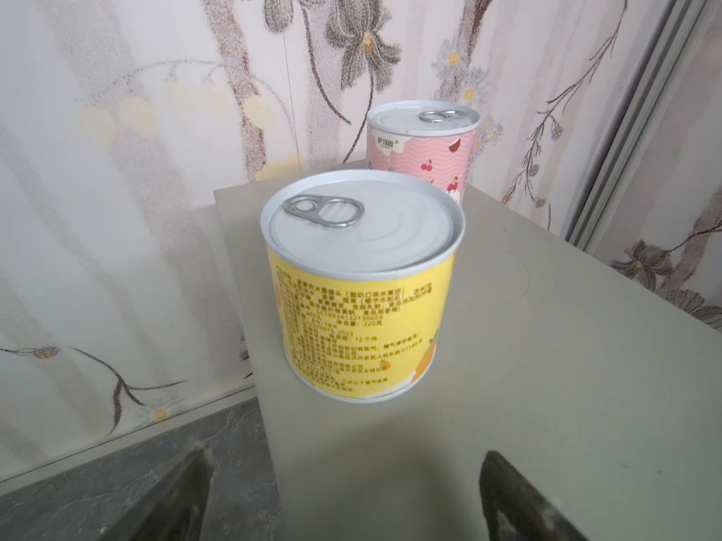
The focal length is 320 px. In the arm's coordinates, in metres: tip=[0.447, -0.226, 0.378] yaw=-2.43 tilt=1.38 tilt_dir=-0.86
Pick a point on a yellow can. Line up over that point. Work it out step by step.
Yellow can: at (362, 295)
Going straight down, the gripper lands at: (342, 495)
Offset right in the picture ≈ 0.009 m
Offset up in the picture ≈ 0.035 m
Picture right, in the arm's axes = (cos(yaw), sin(yaw)) = (cos(-2.43), sin(-2.43)) = (-0.757, -0.653)
Picture up, in the arm's axes = (-sin(yaw), cos(yaw)) = (0.653, -0.757)
Move = offset right × picture right + offset up × picture up = 0.009 × (-0.757, -0.653) + 0.035 × (0.653, -0.757) = (0.016, -0.032) m
Target = tip + move = (0.447, -0.226) + (0.016, -0.032) = (0.463, -0.258) m
Distance to move = √(0.016² + (-0.032)²) = 0.036 m
Lined up to begin with (within 0.02 m)? 0.036 ≥ 0.02, so no
